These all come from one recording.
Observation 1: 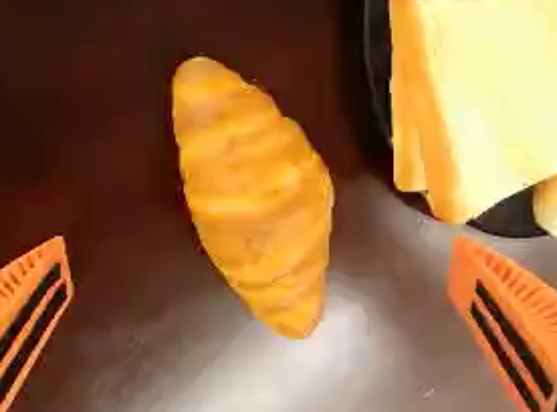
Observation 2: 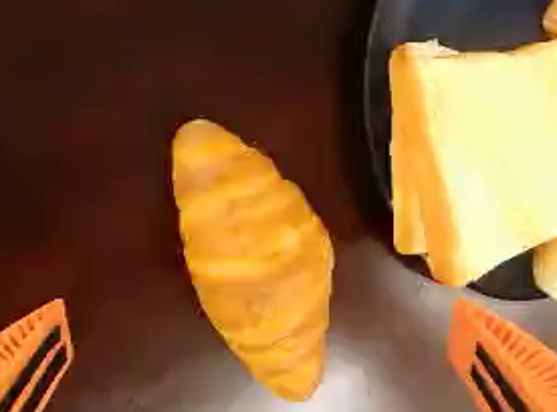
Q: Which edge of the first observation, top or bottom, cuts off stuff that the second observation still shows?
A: top
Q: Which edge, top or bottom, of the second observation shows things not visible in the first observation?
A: top
